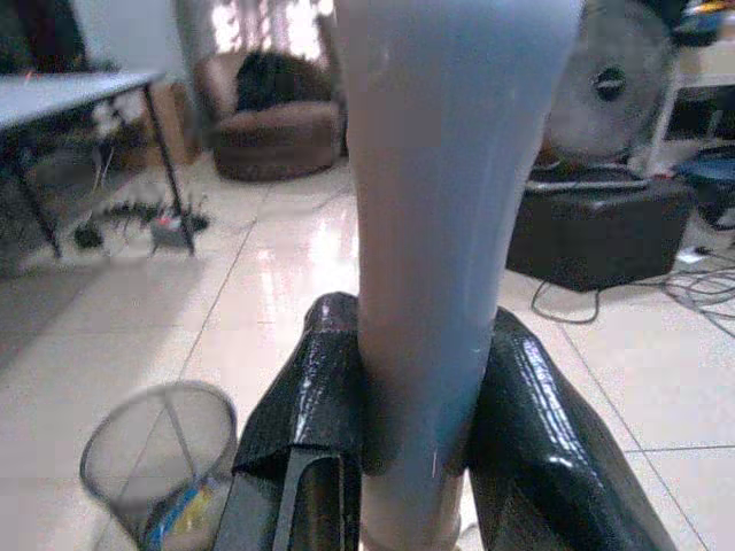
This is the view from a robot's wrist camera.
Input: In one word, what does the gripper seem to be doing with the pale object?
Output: Holding
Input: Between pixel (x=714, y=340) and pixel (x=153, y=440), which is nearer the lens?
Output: Pixel (x=153, y=440)
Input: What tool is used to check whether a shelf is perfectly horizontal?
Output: A spirit level
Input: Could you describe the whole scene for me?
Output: A dark gripper is holding a smooth, whitish cylindrical object upright in an indoor room with a shiny tiled floor. Around it are a mesh waste basket, a table with dark legs, a brown rounded armchair and a large round fan near a dark box-like seat. Some cables lie loose on the floor.
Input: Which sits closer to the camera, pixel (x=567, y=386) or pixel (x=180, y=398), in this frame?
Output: Pixel (x=567, y=386)
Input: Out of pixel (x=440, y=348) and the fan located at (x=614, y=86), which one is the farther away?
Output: The fan located at (x=614, y=86)
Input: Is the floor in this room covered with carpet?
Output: No, it's tiled.
